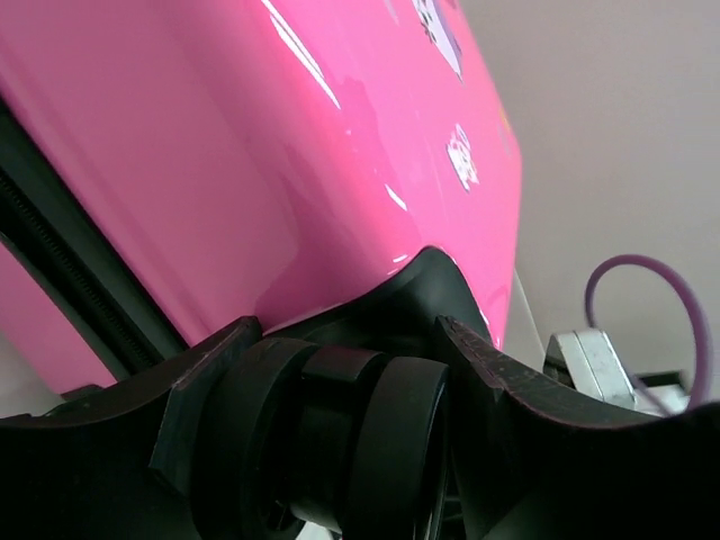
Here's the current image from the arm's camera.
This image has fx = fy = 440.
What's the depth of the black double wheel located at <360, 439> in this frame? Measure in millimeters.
84 millimeters
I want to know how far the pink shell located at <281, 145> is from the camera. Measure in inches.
4.6 inches
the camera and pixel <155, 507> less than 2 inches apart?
nope
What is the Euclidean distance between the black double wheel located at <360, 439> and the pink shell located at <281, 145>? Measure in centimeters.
7.6 centimeters
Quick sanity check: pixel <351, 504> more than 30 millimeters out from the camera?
yep
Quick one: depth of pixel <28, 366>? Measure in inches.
9.5 inches
